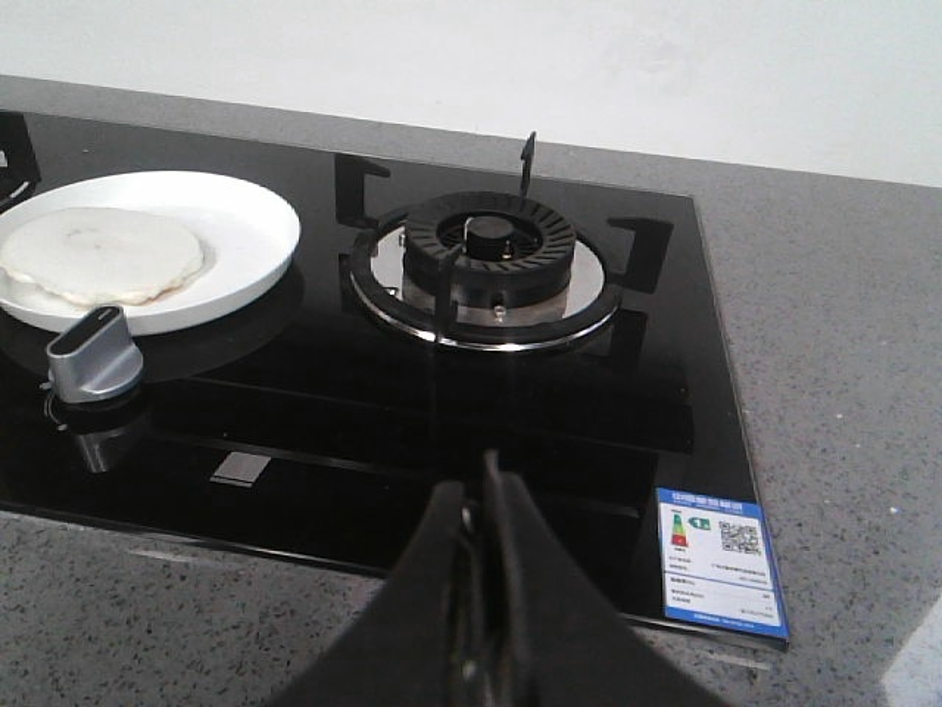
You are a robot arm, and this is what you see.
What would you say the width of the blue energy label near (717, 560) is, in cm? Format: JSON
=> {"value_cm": 4.8}
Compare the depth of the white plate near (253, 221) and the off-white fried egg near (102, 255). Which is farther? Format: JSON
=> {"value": "white plate"}
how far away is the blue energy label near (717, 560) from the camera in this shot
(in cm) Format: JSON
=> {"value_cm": 30.3}
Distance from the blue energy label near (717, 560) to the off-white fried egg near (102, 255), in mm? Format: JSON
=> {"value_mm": 364}
